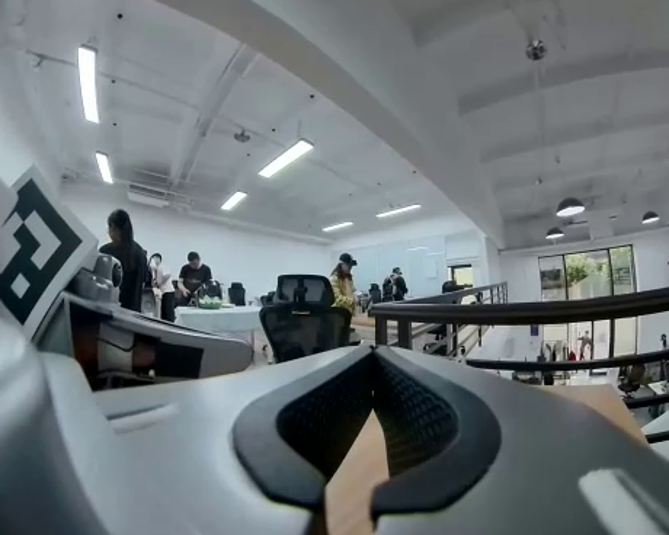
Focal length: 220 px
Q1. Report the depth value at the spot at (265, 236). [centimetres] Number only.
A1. 635.1

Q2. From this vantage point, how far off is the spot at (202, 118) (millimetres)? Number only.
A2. 2783

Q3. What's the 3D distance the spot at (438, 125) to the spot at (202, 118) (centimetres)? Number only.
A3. 337.0

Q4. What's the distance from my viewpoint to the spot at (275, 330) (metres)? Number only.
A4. 1.244

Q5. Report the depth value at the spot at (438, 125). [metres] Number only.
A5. 1.823

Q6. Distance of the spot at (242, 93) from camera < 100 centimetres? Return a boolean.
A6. false

